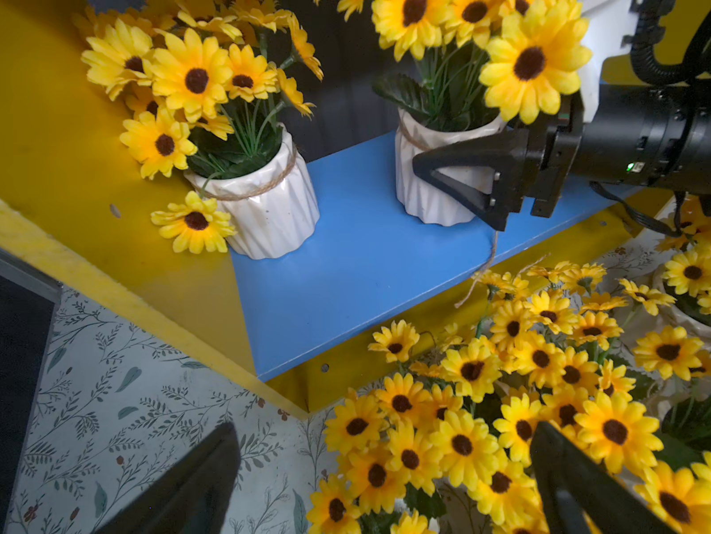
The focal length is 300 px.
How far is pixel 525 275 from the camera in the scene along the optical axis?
10.45 inches

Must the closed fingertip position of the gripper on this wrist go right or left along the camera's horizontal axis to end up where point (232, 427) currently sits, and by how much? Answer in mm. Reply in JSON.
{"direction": "left", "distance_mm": 47}

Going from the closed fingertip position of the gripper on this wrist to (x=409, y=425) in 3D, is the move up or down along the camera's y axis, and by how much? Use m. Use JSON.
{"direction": "down", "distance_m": 0.042}

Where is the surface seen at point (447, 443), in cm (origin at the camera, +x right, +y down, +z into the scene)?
(5.4, 9.7, 17.1)

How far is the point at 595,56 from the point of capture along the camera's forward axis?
0.139 m

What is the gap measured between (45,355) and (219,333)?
41.8 centimetres

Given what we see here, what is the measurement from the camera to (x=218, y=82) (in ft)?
0.500

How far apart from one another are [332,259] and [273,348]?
0.085 metres

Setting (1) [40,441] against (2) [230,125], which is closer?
(2) [230,125]

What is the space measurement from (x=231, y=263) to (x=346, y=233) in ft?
0.346

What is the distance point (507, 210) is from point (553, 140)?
0.051 meters

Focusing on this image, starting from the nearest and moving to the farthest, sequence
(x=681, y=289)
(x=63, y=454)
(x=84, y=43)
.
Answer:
(x=84, y=43) < (x=681, y=289) < (x=63, y=454)

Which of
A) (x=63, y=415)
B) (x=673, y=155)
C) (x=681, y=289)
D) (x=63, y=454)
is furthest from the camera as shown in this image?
(x=63, y=415)

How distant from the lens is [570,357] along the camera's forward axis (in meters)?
0.202

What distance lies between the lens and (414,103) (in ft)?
0.710

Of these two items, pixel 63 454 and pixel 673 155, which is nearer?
pixel 673 155

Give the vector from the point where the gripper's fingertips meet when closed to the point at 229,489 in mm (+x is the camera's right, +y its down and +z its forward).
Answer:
(-47, 12, -2)

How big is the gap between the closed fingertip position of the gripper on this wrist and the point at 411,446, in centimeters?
10.3

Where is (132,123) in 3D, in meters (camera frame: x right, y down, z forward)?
(-0.119, -0.072, 0.173)

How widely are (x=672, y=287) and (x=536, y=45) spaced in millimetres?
289

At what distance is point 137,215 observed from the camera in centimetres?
15.9

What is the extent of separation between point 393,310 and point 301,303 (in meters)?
0.076

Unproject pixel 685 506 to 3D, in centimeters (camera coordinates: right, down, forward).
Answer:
(16.0, 10.8, 12.9)

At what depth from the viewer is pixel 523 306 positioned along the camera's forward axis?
0.217 metres

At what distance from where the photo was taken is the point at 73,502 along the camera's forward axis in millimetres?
336

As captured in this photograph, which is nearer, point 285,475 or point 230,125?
point 230,125

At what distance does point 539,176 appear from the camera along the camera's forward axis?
175mm
